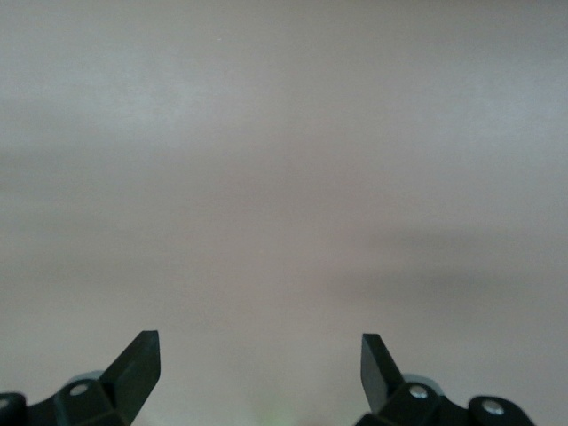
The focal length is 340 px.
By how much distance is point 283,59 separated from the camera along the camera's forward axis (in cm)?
53.1

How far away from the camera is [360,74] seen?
0.532m

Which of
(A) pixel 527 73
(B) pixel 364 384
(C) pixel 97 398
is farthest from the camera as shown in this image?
(A) pixel 527 73

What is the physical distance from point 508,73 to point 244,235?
0.491m

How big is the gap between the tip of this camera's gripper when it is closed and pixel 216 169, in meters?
0.439

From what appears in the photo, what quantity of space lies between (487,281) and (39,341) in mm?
823

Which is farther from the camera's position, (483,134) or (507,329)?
(507,329)

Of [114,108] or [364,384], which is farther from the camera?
[114,108]

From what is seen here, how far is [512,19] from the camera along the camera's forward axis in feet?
1.672

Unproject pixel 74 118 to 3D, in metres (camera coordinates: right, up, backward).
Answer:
(-0.346, 0.157, -0.558)

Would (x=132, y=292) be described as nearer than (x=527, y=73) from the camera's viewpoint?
No

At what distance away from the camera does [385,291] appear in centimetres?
60.1

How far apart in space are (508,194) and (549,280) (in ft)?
0.567

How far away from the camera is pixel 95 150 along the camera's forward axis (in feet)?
1.860

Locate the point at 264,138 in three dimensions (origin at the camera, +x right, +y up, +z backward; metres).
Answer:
(-0.036, 0.124, -0.556)

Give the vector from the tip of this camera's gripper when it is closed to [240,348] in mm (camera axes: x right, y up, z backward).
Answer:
(-72, -186, -465)

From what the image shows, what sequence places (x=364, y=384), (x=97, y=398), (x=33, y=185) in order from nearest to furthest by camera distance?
1. (x=97, y=398)
2. (x=364, y=384)
3. (x=33, y=185)

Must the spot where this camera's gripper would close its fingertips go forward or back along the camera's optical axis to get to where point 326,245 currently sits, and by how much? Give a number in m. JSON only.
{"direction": "forward", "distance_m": 0.424}

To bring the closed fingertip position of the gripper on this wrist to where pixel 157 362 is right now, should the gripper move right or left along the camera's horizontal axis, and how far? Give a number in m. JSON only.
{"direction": "left", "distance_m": 0.047}

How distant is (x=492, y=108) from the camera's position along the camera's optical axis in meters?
0.536

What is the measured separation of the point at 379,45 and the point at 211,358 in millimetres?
608

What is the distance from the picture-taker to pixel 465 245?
581mm

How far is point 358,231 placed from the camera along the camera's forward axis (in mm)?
582

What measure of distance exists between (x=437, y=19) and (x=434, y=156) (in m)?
0.204

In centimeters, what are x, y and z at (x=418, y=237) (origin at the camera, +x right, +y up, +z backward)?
(22.4, -3.9, -58.1)

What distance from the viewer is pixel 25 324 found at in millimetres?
632

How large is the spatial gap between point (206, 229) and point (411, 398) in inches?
20.42
